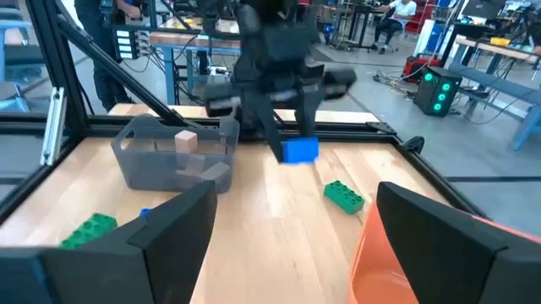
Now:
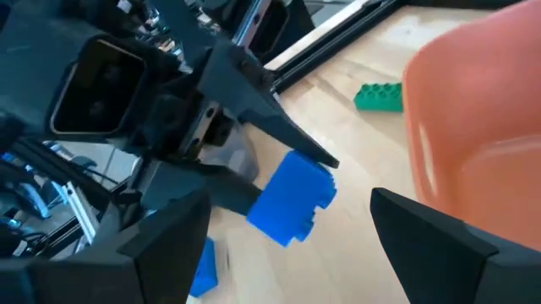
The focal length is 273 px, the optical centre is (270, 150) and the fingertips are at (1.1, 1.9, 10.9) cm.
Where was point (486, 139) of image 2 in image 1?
[388, 267]
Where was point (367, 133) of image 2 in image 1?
[321, 215]
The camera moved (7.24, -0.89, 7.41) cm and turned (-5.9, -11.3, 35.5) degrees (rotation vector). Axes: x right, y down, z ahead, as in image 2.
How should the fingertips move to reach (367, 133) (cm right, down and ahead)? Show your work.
Match in image 1: (321, 215)
Lens distortion: small
Without the rotation = (321, 215) rotated by (5.9, 11.3, -35.5) degrees = (397, 130)
Disparity in x = 397 − 367 = 30 px
Pixels from centre = 397 − 270 = 127 px
Depth = (focal length × move right − pixels from centre × move ahead) ÷ disparity = (273 × 7.24 − 127 × 7.41) ÷ 30 = (1976.52 − 941.07) ÷ 30 = 1035.45 ÷ 30 = 34.5 cm
Right of the camera = (x − centre x) × depth ÷ focal length = (367 − 270) × 34.5 ÷ 273 = 12.3 cm
Down from the camera = (y − centre y) × depth ÷ focal length = (133 − 150) × 34.5 ÷ 273 = -2.1 cm
From the fingertips = (right, down, depth) − fingertips = (12.3, -2.1, 34.5) − (1.1, 1.9, 10.9) = (11.2, -4.0, 23.6) cm
Would closing now pinch that exact spot? no
